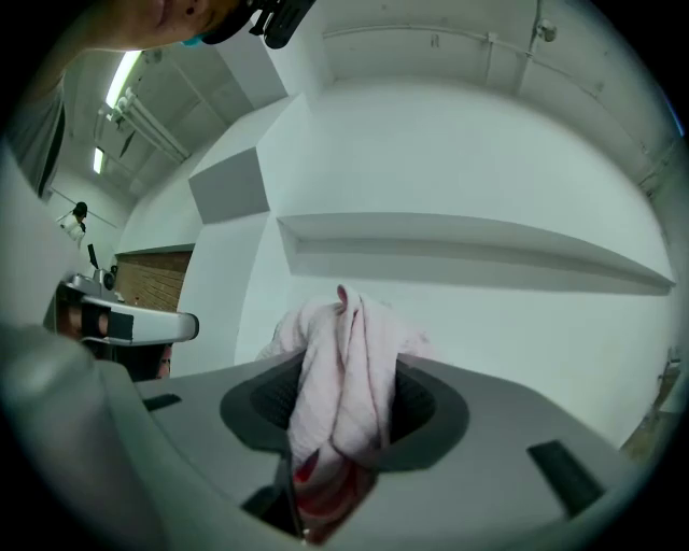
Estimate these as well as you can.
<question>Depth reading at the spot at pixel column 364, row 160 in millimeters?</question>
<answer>474mm</answer>
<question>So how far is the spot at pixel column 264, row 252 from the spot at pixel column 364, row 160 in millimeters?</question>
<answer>433mm</answer>
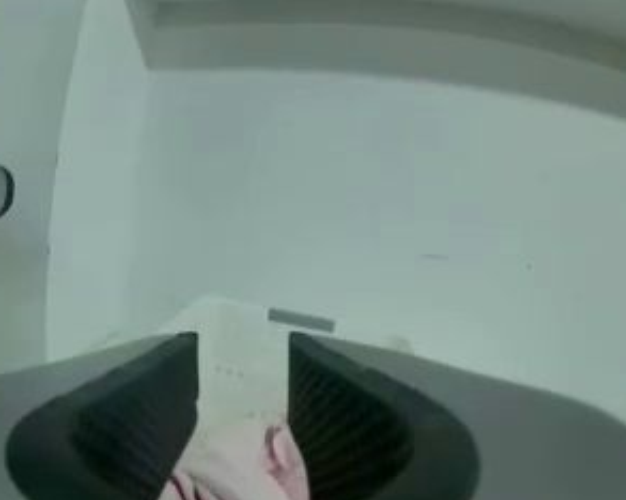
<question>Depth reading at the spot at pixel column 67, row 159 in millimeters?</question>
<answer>381mm</answer>
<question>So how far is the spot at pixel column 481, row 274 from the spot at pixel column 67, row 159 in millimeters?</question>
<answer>693mm</answer>
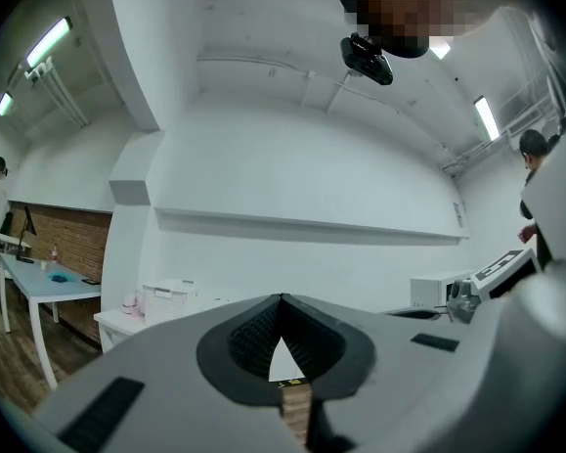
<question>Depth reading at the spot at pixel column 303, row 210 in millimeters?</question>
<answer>1170mm</answer>
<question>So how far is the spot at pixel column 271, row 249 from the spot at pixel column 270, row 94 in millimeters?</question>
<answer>1854mm</answer>
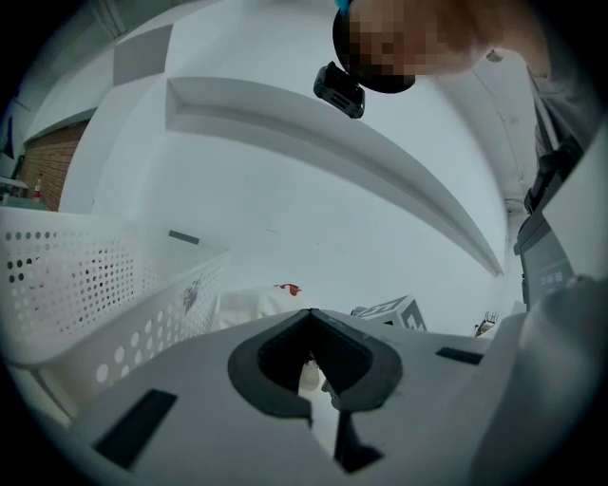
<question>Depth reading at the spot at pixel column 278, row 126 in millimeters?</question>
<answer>474mm</answer>
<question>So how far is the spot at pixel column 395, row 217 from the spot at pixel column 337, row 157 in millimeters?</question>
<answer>395mm</answer>
